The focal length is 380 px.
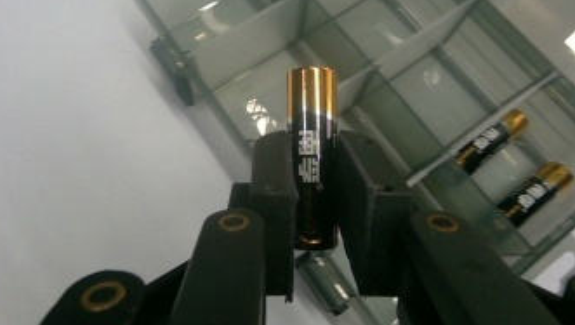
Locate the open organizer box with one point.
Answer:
(197, 35)

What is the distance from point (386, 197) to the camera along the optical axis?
0.231 feet

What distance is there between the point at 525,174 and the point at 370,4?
0.403 feet

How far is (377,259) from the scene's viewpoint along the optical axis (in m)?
0.07

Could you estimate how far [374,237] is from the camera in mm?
72

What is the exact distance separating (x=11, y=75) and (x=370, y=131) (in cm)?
19.4

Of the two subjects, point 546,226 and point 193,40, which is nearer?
point 546,226

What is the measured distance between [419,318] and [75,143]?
18.4cm

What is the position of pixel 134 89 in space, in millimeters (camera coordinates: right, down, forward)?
(-82, -39, 198)

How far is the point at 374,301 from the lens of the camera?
17.6cm

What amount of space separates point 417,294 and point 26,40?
0.766 ft

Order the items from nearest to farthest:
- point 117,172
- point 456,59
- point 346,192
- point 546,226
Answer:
point 346,192 < point 546,226 < point 117,172 < point 456,59

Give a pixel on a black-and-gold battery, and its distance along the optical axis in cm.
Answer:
(311, 155), 8.9 cm

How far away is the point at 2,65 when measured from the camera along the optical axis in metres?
0.20

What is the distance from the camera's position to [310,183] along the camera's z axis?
0.293ft

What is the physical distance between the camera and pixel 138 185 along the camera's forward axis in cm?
18.5

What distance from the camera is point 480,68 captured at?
0.676 ft

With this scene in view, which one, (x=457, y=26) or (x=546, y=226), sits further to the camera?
(x=457, y=26)

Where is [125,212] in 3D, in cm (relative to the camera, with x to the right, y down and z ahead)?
(-7.8, 2.4, 18.2)
